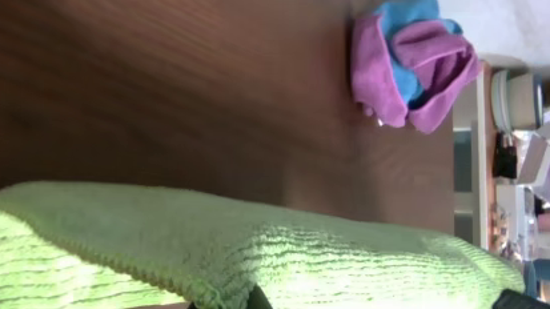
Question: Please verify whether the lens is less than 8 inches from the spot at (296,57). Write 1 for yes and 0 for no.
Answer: 0

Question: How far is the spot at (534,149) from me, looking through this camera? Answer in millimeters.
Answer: It's about 1306 millimeters away.

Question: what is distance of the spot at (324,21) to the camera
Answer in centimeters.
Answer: Its depth is about 51.4 centimeters.

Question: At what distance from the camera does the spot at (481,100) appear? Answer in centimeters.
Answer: 128.5 centimeters, roughly.

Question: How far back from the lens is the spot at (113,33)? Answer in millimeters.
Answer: Depth: 273 millimeters.

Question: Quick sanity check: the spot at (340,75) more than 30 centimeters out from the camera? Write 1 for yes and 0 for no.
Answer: 1

